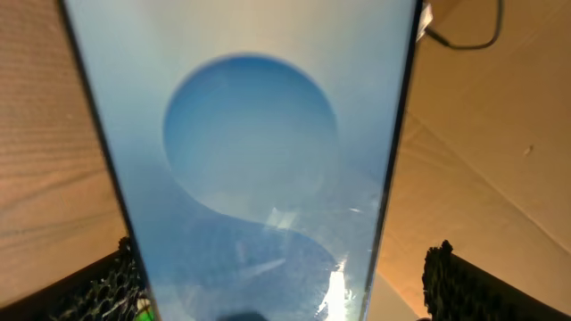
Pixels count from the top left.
| estimated depth of the spot at pixel <37, 204> | 0.212 m. |
| the spot at pixel <361, 104>–the spot at pixel <531, 61> distance | 0.835 m. |
| camera depth of the spot at pixel <531, 61> | 0.665 m. |
| distance from camera to the spot at pixel <24, 111> | 0.152 m. |
| depth gap the spot at pixel <543, 283> vs the spot at pixel <361, 104> | 0.665 m. |
